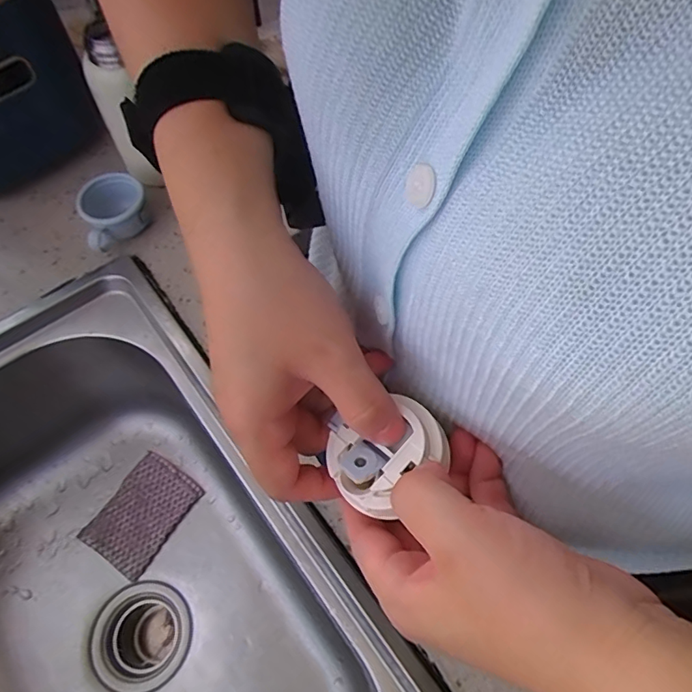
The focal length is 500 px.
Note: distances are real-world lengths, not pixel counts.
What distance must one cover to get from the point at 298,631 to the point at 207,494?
0.19 m

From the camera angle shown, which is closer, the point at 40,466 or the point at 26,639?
the point at 26,639

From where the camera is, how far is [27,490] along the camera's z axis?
2.044ft

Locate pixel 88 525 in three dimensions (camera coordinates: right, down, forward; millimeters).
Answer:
(-310, 216, 607)

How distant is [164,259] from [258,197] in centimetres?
39.6

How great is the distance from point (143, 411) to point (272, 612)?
0.963 ft

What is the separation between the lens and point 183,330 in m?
0.51

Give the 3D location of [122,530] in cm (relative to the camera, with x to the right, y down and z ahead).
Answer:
(-26.9, 22.1, 60.7)

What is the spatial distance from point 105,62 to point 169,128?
397 mm

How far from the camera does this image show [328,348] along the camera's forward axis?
19.5cm

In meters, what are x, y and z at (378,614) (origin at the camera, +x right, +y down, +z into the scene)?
(0.026, 0.209, 0.394)

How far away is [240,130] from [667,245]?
178 millimetres

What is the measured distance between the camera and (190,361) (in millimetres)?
490

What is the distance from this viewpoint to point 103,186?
551 mm

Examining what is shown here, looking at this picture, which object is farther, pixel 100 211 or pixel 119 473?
pixel 119 473

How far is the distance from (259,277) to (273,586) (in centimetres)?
49.6

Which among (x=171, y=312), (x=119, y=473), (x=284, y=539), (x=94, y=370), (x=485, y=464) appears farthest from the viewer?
(x=119, y=473)

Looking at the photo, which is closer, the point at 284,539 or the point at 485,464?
the point at 485,464

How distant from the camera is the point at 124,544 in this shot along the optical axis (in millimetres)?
601

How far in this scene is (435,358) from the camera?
23.1cm

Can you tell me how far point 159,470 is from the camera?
2.098 ft

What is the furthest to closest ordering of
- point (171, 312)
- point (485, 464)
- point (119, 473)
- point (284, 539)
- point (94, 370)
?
point (119, 473)
point (94, 370)
point (171, 312)
point (284, 539)
point (485, 464)

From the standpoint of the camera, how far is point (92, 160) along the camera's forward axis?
64.1 cm
